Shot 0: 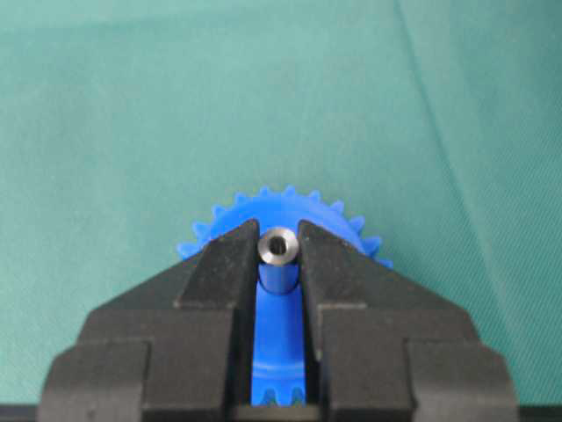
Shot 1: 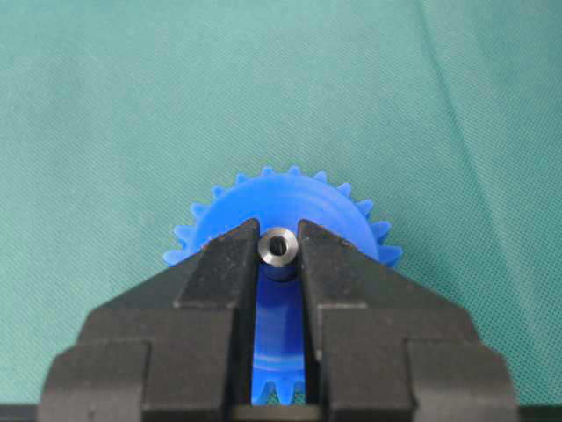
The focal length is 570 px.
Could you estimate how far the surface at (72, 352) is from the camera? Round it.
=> 3 in.
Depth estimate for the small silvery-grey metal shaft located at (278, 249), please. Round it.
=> 6 in.
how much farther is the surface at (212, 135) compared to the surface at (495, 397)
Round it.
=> 6 in.
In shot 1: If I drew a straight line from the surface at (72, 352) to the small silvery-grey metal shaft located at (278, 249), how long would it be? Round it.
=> 3 in.
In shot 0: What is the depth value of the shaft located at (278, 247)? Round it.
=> 6 in.
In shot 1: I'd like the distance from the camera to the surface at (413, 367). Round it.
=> 3 in.
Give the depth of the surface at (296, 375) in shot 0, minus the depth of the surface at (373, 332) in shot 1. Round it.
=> 3 in.
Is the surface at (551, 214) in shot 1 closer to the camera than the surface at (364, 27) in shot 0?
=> Yep.
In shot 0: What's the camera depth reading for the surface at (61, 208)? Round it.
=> 10 in.
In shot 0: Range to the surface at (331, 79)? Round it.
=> 11 in.
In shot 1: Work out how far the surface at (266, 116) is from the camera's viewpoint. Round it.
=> 10 in.
